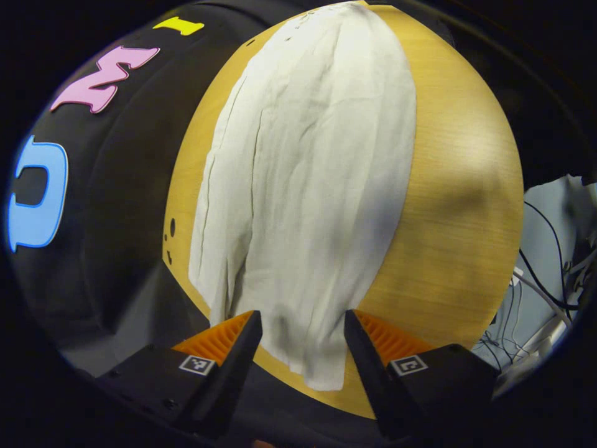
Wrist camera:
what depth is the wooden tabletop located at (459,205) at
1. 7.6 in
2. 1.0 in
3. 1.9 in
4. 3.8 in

4

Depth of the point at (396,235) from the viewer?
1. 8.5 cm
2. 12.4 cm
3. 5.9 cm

2

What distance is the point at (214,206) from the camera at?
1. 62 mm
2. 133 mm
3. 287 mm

3

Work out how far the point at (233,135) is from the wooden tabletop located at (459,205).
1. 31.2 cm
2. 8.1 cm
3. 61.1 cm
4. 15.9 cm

1

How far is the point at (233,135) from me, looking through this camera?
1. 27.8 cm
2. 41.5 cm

1

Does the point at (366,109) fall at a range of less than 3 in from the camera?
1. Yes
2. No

2

